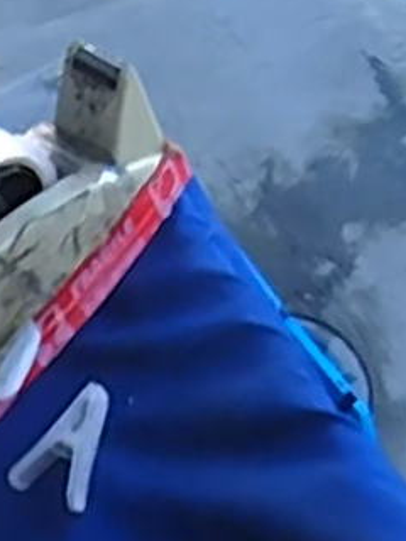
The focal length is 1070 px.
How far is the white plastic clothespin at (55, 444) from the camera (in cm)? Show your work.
Edges: (109, 395), (65, 504)
True size: about 6.0 cm
Size in the image = sqrt((109 - 65)^2 + (504 - 395)^2) = 118 px
Distance from the camera = focal length * true size / size in the image = 1070 * 6.0 / 118 = 54.4 cm
